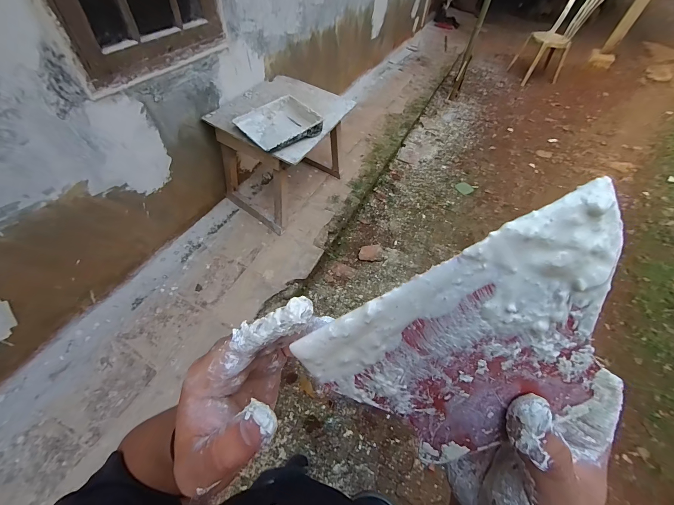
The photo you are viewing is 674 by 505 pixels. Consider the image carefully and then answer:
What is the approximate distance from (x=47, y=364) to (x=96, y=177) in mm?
784

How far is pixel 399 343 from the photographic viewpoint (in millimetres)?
113

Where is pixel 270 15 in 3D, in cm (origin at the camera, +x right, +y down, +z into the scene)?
(-35.9, -128.5, 153.0)

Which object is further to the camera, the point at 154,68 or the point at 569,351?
the point at 154,68

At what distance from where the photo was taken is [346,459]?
116.1 cm

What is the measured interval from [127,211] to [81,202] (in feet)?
0.584

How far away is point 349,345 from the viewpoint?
11.1 centimetres

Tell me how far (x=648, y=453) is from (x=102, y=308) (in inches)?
98.60

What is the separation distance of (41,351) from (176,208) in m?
0.795

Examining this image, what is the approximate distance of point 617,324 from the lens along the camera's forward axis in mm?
1632

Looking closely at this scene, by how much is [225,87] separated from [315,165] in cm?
75.3

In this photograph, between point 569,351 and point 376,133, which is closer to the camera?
point 569,351

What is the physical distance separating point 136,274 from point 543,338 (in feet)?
5.548

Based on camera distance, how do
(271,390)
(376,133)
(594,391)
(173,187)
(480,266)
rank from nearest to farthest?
(480,266) → (594,391) → (271,390) → (173,187) → (376,133)

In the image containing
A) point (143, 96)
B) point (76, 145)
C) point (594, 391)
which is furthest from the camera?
point (143, 96)

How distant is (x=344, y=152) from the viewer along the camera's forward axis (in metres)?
2.266

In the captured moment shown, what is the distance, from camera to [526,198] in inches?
89.06

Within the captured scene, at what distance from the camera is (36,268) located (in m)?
1.021

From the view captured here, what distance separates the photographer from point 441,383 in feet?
0.399

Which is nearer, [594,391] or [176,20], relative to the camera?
[594,391]

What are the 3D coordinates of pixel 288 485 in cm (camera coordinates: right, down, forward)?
(-9.8, 47.4, 57.4)

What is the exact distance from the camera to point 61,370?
1.149m

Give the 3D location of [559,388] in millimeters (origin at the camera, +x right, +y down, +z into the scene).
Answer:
(97, 59, 124)
